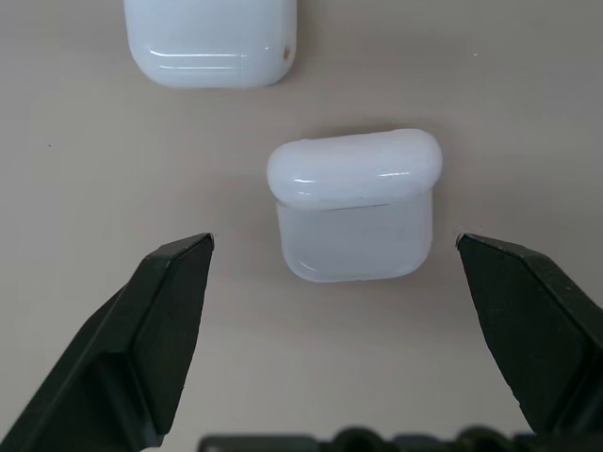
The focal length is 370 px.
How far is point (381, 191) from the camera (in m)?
0.11
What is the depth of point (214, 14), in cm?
9.7
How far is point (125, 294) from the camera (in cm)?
6.7
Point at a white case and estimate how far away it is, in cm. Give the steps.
Position in the image: (354, 206)
Endpoints: (278, 216), (430, 199)
Apparent span = sqrt((430 - 278)^2 + (216 - 199)^2) = 153 px
True span: about 5.0 cm
Distance from the camera = focal length * true span / apparent span = 370 * 5.0 / 153 = 12.1 cm
